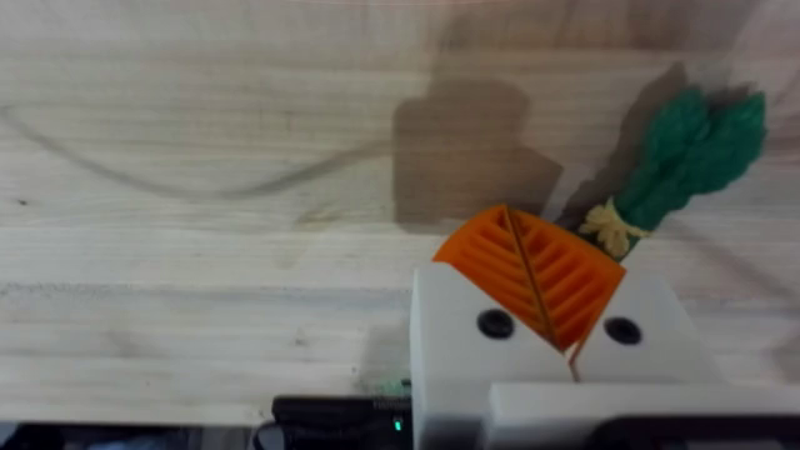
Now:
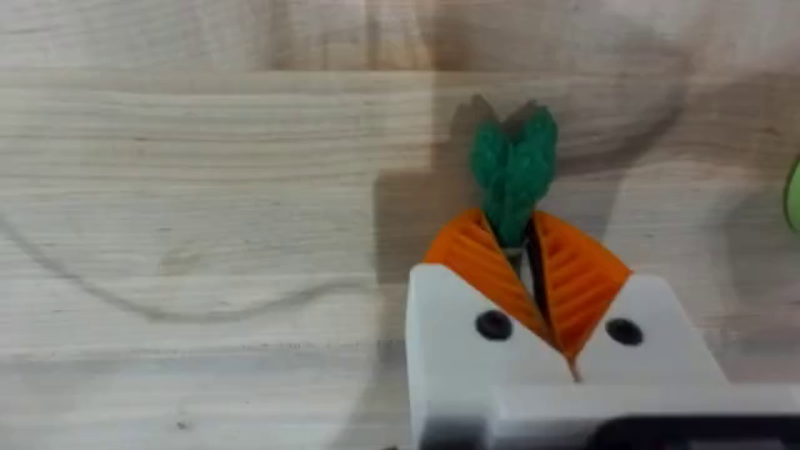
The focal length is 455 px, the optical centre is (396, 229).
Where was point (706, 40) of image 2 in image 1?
out of view
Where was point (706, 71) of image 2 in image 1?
out of view
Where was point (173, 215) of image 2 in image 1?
[315, 183]
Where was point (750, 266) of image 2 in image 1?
out of view
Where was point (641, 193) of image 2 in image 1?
out of view
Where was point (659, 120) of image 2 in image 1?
out of view
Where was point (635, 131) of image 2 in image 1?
out of view
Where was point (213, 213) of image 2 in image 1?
[355, 182]
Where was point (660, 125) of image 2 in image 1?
out of view
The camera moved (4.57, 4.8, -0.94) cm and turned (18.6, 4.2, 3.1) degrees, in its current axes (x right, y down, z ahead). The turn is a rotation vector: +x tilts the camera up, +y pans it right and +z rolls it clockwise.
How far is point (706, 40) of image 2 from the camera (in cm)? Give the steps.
In image 1: out of view, so can't triangulate
Estimated depth ≈ 17.0 cm
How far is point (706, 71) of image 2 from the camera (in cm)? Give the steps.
In image 1: out of view, so can't triangulate
Estimated depth ≈ 17.5 cm
